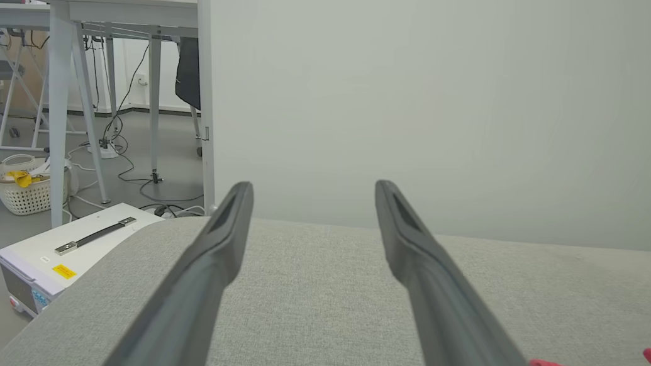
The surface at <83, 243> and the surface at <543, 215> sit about 102.2 cm from each other.
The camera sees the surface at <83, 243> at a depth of 64.2 cm.
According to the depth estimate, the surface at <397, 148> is 66.4 cm from the camera.
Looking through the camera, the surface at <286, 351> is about 27.3 cm away.
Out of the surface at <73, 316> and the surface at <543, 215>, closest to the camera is the surface at <73, 316>.
